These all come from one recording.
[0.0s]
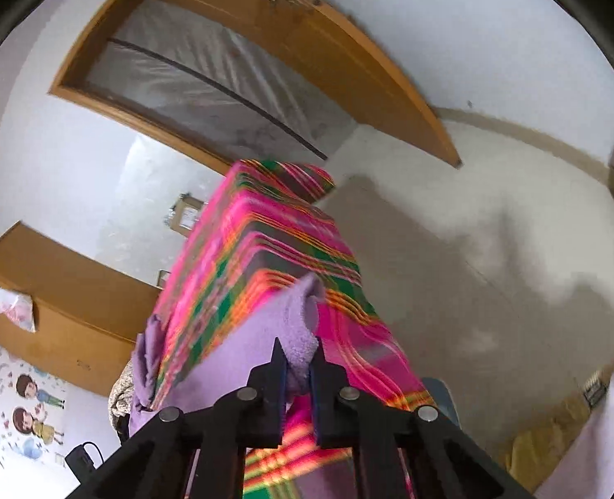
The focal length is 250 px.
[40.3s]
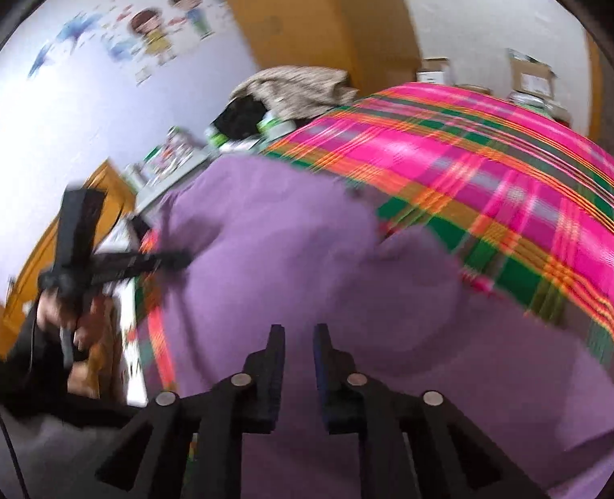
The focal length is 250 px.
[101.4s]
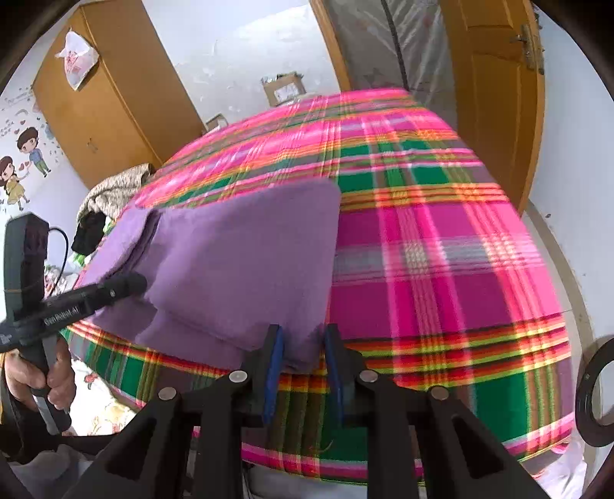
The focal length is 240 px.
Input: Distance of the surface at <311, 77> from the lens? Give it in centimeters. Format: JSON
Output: {"estimate_cm": 105}
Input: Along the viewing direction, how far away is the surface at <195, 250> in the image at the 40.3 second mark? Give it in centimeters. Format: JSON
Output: {"estimate_cm": 27}
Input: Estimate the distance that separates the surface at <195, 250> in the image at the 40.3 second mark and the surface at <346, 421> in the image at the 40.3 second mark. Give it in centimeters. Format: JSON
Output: {"estimate_cm": 26}
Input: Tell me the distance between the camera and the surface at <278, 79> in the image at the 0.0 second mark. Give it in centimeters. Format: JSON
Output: {"estimate_cm": 149}
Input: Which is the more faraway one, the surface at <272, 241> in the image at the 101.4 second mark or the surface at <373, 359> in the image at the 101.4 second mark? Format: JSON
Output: {"estimate": "surface at <272, 241> in the image at the 101.4 second mark"}
